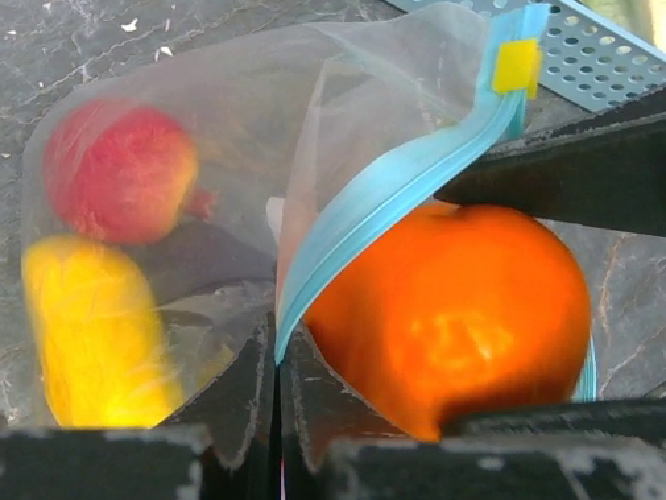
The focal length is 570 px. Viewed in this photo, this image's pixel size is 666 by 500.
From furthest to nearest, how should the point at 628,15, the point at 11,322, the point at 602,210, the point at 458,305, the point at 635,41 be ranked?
1. the point at 628,15
2. the point at 635,41
3. the point at 11,322
4. the point at 602,210
5. the point at 458,305

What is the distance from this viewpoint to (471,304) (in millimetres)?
124

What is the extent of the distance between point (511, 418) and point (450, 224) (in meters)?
0.046

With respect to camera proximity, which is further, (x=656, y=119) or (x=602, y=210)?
(x=602, y=210)

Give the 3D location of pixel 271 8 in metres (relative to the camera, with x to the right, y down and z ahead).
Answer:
(-0.041, -0.158, 0.372)

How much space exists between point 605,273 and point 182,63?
344 millimetres

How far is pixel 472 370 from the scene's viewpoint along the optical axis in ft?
0.393

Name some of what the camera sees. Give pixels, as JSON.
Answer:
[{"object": "clear zip-top bag", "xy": [247, 85]}, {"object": "red round fruit", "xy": [118, 170]}, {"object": "yellow mango", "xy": [95, 329]}]

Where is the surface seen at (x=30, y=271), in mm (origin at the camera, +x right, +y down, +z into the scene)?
(-152, 11, 274)

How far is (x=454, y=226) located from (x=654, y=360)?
0.398 metres

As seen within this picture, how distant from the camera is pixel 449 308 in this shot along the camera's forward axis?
12.4 centimetres

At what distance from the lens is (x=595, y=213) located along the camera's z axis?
15.8 centimetres

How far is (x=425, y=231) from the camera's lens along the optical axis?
13.6 centimetres

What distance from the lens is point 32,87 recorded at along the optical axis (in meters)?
0.303

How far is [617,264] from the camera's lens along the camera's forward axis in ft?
1.503

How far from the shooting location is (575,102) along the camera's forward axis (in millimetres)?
459

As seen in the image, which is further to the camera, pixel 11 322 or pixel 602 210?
pixel 11 322

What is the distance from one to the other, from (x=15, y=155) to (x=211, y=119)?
11.0 centimetres
